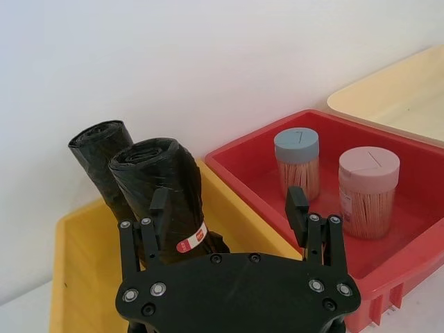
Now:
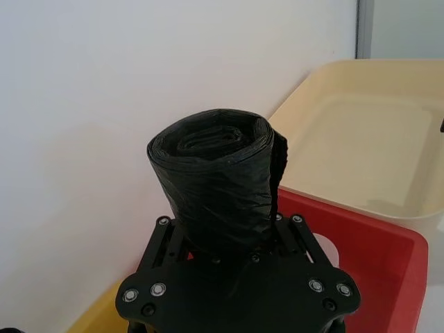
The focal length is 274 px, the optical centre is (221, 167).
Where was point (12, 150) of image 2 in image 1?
[155, 13]
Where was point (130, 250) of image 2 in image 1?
[210, 138]
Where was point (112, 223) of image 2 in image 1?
[203, 105]
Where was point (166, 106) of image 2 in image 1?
[270, 25]
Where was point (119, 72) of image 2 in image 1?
out of view
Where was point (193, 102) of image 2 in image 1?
[295, 30]
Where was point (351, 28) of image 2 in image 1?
out of view
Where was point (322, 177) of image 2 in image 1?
hidden
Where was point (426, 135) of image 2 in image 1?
out of view
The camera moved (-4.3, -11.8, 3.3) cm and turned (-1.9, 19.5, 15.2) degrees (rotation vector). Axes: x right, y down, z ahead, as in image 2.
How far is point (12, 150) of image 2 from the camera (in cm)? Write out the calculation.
Same point in image 1: (155, 13)
Lens distortion: small
Corrected for the turn = (155, 13) rotated by (1.9, -19.5, -15.2) degrees = (-11, 11)
Disparity in y = 11 − 150 = -139 px
Pixels from centre = 11 − 167 = -156 px
Depth = (focal length × move down − pixels from centre × move ahead) ÷ disparity = (274 × (-11.8) − (-156) × 3.3) ÷ (-139) = (-3233.2 − (-514.8)) ÷ (-139) = -2718.4 ÷ (-139) = 19.6 cm
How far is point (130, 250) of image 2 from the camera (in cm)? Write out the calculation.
Same point in image 1: (210, 138)
Lens distortion: small
Corrected for the turn = (210, 138) rotated by (1.9, -19.5, -15.2) degrees = (103, 143)
Disparity in y = 143 − 250 = -107 px
Pixels from centre = 143 − 167 = -24 px
Depth = (focal length × move down − pixels from centre × move ahead) ÷ disparity = (274 × (-11.8) − (-24) × 3.3) ÷ (-107) = (-3233.2 − (-79.2)) ÷ (-107) = -3154 ÷ (-107) = 29.5 cm
